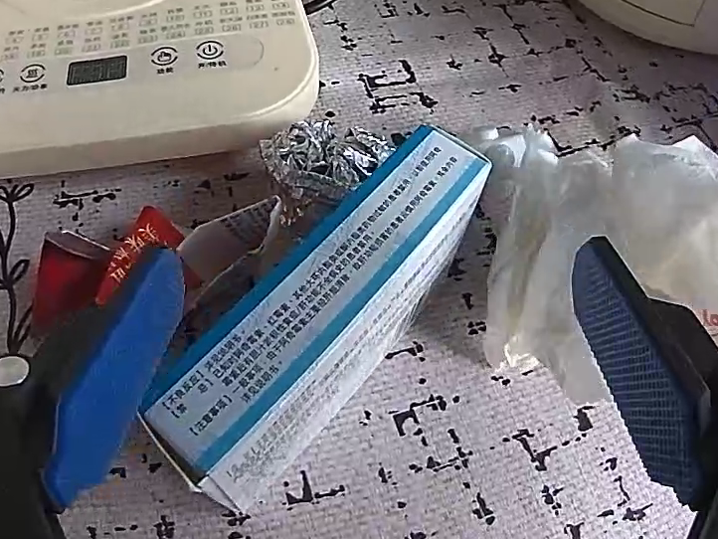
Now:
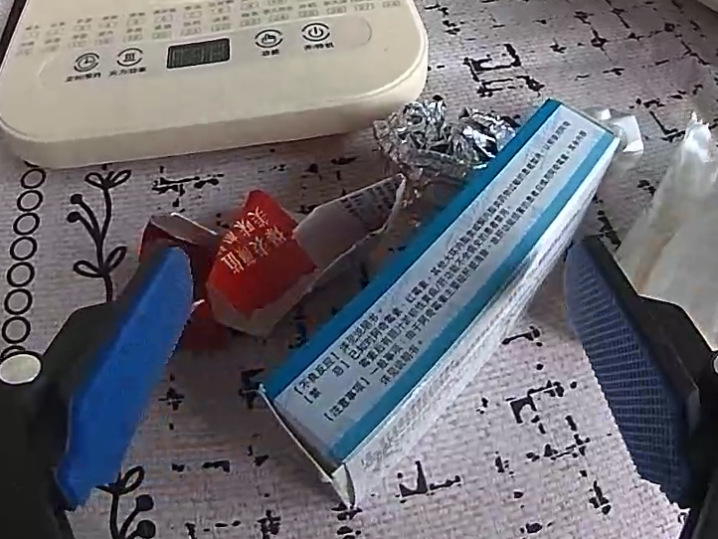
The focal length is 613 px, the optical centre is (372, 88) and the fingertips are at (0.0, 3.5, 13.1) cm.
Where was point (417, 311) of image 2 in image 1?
[278, 333]
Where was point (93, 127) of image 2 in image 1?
out of view
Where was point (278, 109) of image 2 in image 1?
[171, 127]
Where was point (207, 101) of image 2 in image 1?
[104, 118]
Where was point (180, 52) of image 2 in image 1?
[80, 68]
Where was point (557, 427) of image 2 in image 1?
[439, 439]
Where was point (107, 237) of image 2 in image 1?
[11, 249]
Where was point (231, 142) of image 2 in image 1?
[127, 158]
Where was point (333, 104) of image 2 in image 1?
[224, 123]
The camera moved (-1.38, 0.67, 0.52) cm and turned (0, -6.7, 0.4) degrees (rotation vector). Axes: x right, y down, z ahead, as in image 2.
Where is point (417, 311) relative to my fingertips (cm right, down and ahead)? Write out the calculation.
Same point in image 1: (278, 333)
Lens distortion: too large to triangulate
Estimated depth ≈ 11.4 cm
Right of the camera ≈ 0.9 cm
Down from the camera ≈ 4.4 cm
From the fingertips = (right, down, depth) - fingertips = (0.9, 4.4, 11.4) - (0.0, 3.5, 13.1) = (0.9, 0.9, -1.7) cm
Is that point where the fingertips would close? yes
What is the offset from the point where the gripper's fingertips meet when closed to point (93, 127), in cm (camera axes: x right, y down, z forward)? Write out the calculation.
Same point in image 1: out of view, so can't triangulate
Estimated depth ≈ 19.4 cm
Right of the camera ≈ -9.5 cm
Down from the camera ≈ 1.3 cm
From the fingertips = (right, down, depth) - fingertips = (-9.5, 1.3, 19.4) - (0.0, 3.5, 13.1) = (-9.5, -2.2, 6.3) cm
Is that point where the fingertips would close? no
